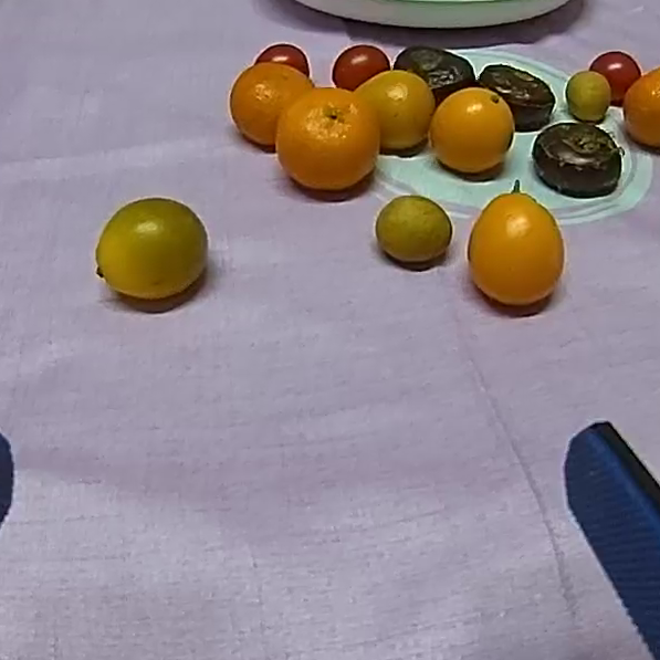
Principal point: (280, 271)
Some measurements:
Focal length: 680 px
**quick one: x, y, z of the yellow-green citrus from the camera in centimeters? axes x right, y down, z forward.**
[-4.7, 0.5, 23.8]

